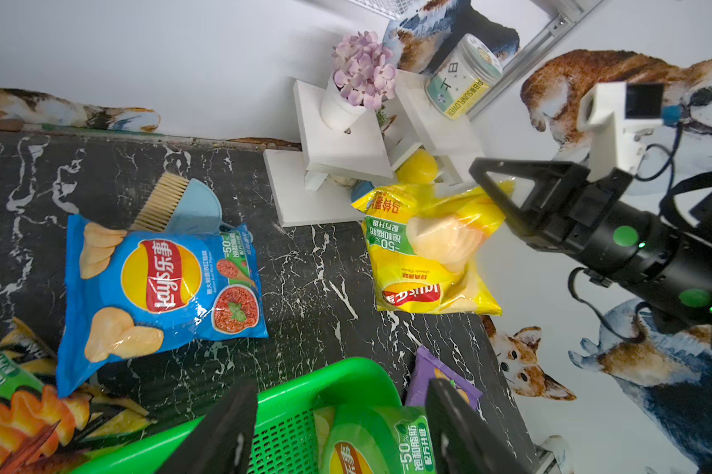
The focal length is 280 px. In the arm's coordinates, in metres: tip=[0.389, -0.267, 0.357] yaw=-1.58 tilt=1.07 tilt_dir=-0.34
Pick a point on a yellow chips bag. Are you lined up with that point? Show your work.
Yellow chips bag: pixel (424, 250)
Spot straight below the gripper: (207, 400)
Offset right in the picture ≈ 0.148 m
Offset up in the picture ≈ 0.124 m
Picture right, in the arm's axes = (cos(yaw), sin(yaw)) = (cos(-1.58), sin(-1.58)) = (-0.009, -1.000)
Picture up, in the arm's axes = (-sin(yaw), cos(yaw)) = (1.000, -0.009)
Move = offset right × picture right + offset up × picture up = 0.148 × (-0.009, -1.000) + 0.124 × (1.000, -0.009) = (0.123, -0.149) m
New position = tip + move = (0.389, -0.267) + (0.123, -0.149) = (0.512, -0.416) m
Length of the move = √(0.123² + (-0.149)²) = 0.193 m
Lined up (within 0.02 m)? 0.193 ≥ 0.02, so no
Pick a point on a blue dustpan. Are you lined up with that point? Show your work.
Blue dustpan: pixel (193, 207)
Spot straight below the gripper: (207, 400)
Offset right in the picture ≈ -0.073 m
Offset up in the picture ≈ 0.246 m
Picture right, in the arm's axes = (cos(yaw), sin(yaw)) = (cos(-1.58), sin(-1.58)) = (-0.009, -1.000)
Picture up, in the arm's axes = (-sin(yaw), cos(yaw)) = (1.000, -0.009)
Move = offset right × picture right + offset up × picture up = -0.073 × (-0.009, -1.000) + 0.246 × (1.000, -0.009) = (0.247, 0.071) m
New position = tip + move = (0.389, -0.267) + (0.247, 0.071) = (0.636, -0.196) m
Length of the move = √(0.247² + 0.071²) = 0.257 m
Lined up (within 0.02 m)? 0.257 ≥ 0.02, so no
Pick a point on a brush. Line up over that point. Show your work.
Brush: pixel (160, 202)
Spot straight below the gripper: (207, 400)
Offset right in the picture ≈ -0.116 m
Offset up in the picture ≈ 0.239 m
Picture right, in the arm's axes = (cos(yaw), sin(yaw)) = (cos(-1.58), sin(-1.58)) = (-0.009, -1.000)
Picture up, in the arm's axes = (-sin(yaw), cos(yaw)) = (1.000, -0.009)
Move = offset right × picture right + offset up × picture up = -0.116 × (-0.009, -1.000) + 0.239 × (1.000, -0.009) = (0.240, 0.114) m
New position = tip + move = (0.389, -0.267) + (0.240, 0.114) = (0.629, -0.153) m
Length of the move = √(0.240² + 0.114²) = 0.266 m
Lined up to begin with (within 0.02 m)? 0.266 ≥ 0.02, so no
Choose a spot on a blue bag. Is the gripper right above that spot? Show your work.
Blue bag: pixel (160, 290)
Spot straight below the gripper: (207, 400)
Offset right in the picture ≈ -0.079 m
Offset up in the picture ≈ 0.098 m
Picture right, in the arm's axes = (cos(yaw), sin(yaw)) = (cos(-1.58), sin(-1.58)) = (-0.009, -1.000)
Picture up, in the arm's axes = (-sin(yaw), cos(yaw)) = (1.000, -0.009)
Move = offset right × picture right + offset up × picture up = -0.079 × (-0.009, -1.000) + 0.098 × (1.000, -0.009) = (0.099, 0.078) m
New position = tip + move = (0.389, -0.267) + (0.099, 0.078) = (0.488, -0.189) m
Length of the move = √(0.099² + 0.078²) = 0.126 m
Lined up (within 0.02 m)? 0.126 ≥ 0.02, so no
